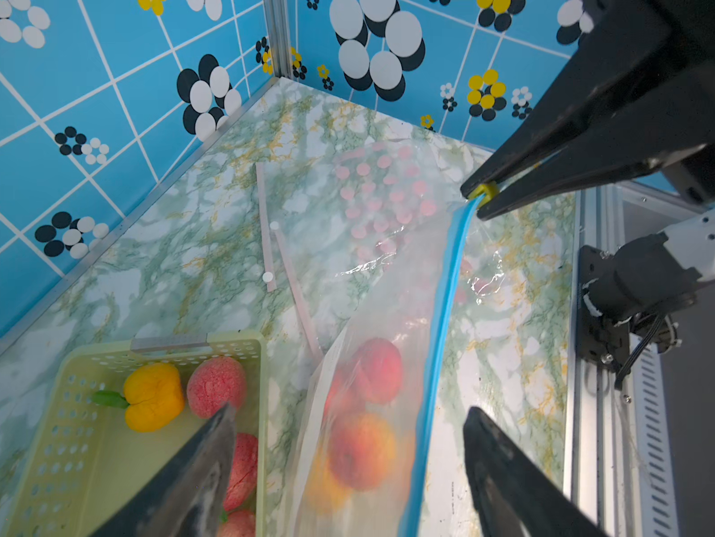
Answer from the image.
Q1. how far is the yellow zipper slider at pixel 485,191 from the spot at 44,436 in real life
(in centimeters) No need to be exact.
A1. 43 centimeters.

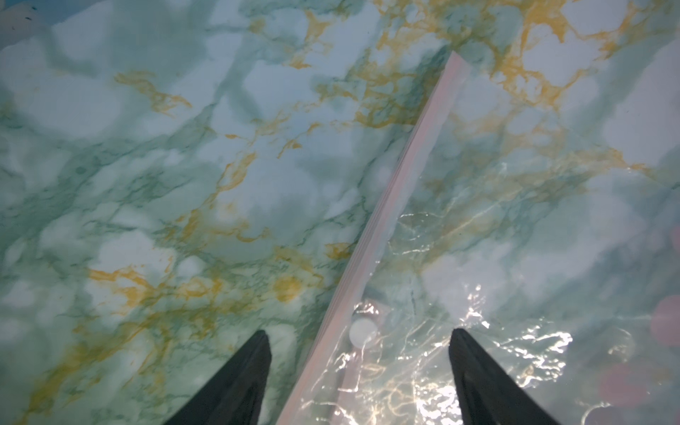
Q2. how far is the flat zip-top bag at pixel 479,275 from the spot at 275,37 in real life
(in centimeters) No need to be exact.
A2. 17 centimeters.

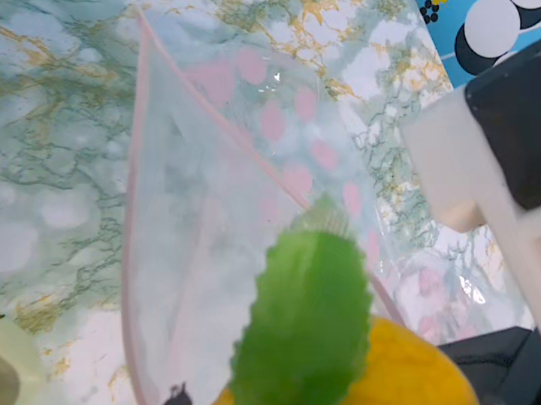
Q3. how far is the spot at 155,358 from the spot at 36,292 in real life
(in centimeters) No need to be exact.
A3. 8 centimeters.

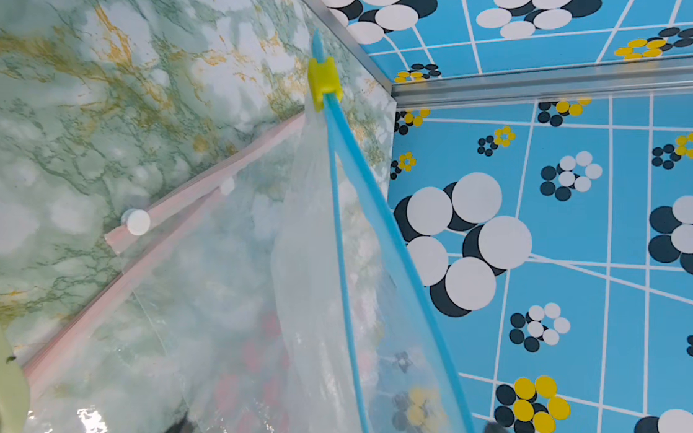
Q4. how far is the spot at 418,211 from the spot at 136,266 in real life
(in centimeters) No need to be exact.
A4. 54 centimeters.

